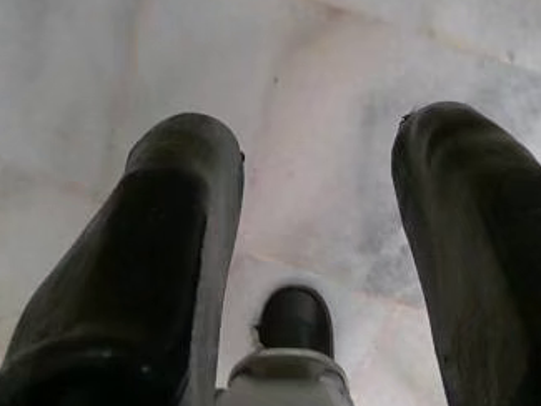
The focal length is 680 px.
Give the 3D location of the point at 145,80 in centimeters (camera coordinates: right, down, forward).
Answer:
(-12.4, -12.0, 66.2)

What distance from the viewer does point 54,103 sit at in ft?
2.205

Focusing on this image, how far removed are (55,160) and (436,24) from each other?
1.298 ft

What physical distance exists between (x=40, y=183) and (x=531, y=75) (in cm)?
49.0

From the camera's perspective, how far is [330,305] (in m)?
0.642

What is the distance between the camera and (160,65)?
25.98 inches

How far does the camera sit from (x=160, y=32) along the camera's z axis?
66.0 centimetres

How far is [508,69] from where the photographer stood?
62.9 centimetres

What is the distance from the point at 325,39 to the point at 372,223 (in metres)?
0.183

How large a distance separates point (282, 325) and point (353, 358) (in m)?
0.080

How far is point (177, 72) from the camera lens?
0.658 metres

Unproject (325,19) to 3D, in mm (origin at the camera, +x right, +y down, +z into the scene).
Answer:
(52, -177, 644)

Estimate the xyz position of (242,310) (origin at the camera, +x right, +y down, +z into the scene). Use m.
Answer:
(-0.029, 0.104, 0.651)

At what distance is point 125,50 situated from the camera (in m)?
0.664

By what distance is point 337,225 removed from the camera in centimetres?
64.1

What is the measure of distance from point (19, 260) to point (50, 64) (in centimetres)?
19.8

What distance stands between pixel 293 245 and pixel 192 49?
21.5cm

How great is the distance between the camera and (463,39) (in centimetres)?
63.3
